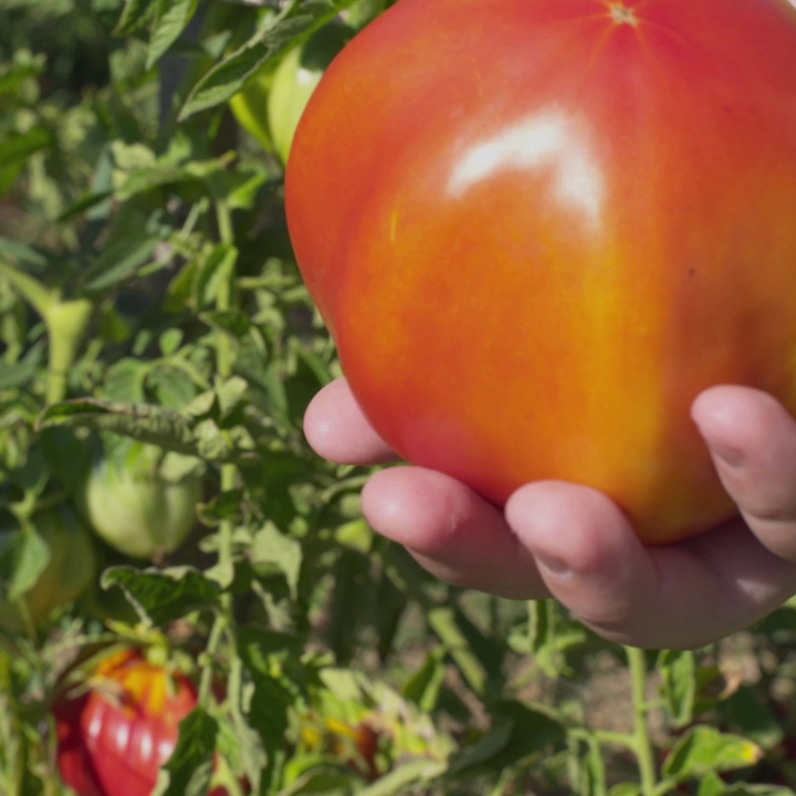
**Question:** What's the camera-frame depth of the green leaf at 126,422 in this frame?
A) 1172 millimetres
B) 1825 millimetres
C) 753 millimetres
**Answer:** C

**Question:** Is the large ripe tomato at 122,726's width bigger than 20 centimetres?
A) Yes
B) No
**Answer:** B

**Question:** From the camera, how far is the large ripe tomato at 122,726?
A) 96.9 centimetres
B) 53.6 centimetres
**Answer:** A

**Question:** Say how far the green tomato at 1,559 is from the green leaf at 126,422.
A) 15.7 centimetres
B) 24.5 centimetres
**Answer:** A

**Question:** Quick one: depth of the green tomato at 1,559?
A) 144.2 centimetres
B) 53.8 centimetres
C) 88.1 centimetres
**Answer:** C

